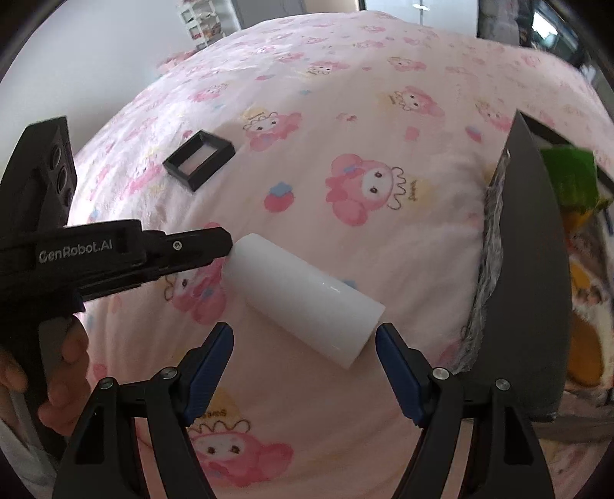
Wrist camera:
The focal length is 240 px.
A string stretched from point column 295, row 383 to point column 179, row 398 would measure 0.088 metres.
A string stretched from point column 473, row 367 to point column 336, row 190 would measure 0.170 metres.
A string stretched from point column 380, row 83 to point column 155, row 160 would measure 0.347 metres.
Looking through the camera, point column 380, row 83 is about 0.269 metres away.
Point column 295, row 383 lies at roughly 0.136 metres from the camera.
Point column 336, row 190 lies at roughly 0.194 metres from the camera.
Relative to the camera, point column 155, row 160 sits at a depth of 0.258 metres.
